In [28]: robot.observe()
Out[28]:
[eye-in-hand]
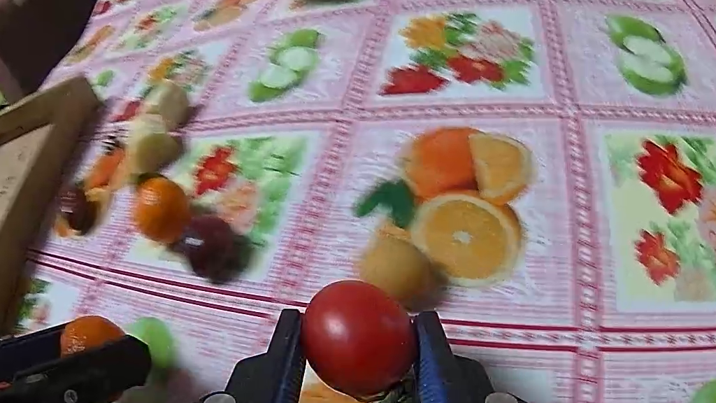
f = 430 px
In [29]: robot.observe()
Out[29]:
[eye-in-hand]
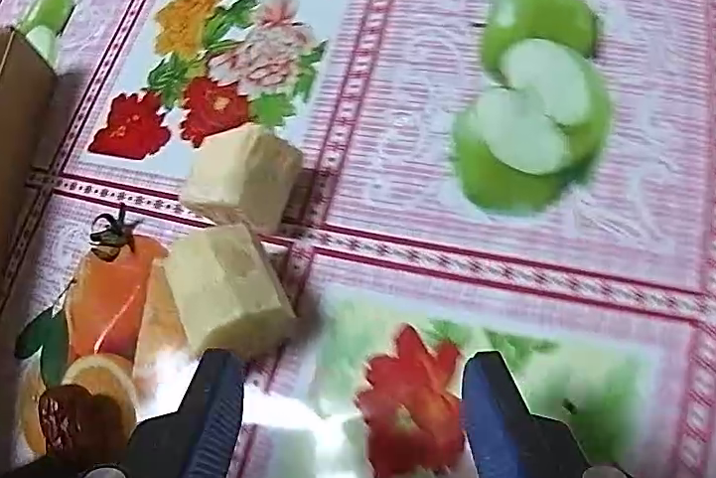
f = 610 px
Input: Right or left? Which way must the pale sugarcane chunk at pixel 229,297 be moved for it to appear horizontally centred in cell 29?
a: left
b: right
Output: b
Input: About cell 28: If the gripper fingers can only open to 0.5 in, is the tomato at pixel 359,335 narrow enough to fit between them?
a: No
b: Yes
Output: a
